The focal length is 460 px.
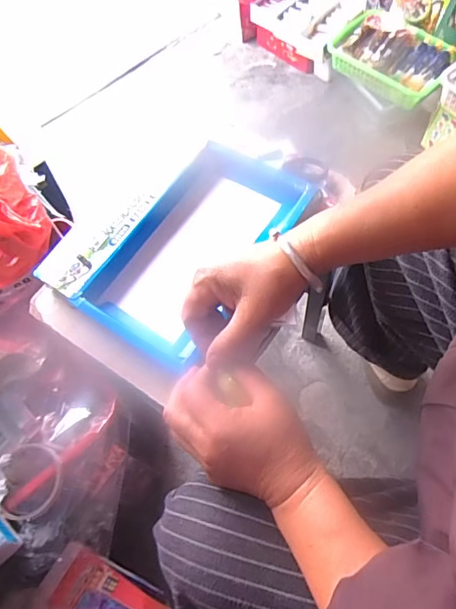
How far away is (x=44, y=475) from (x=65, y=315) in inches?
8.52

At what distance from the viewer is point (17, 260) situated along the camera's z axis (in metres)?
0.599

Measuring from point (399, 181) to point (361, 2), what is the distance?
1092 mm

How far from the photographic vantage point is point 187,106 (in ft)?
4.923

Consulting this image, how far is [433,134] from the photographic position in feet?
3.465

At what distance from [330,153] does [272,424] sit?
95.8 centimetres

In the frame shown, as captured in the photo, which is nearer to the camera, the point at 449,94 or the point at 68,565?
the point at 68,565

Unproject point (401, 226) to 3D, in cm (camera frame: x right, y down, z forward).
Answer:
(12.7, -5.7, 33.3)

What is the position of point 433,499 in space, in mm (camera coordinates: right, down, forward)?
(153, 145, 336)

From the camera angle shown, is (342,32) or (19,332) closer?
(19,332)

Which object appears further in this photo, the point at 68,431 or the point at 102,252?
the point at 68,431

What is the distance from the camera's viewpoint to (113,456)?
605mm

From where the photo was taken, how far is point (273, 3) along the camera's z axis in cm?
118.0

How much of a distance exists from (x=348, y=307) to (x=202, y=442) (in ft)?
1.459

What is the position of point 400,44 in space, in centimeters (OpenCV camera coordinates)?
(40.2, -60.3, 106.7)

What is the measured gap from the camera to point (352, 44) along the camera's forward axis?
1.084 metres

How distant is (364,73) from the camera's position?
106.2cm

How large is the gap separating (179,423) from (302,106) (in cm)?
106.3

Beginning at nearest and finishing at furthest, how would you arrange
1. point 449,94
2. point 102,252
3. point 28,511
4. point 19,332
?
point 102,252, point 28,511, point 19,332, point 449,94

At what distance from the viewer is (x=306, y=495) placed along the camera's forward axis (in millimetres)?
320

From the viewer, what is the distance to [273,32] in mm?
1191

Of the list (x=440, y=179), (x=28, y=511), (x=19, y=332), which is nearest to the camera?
(x=440, y=179)

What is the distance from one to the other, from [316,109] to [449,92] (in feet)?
1.120
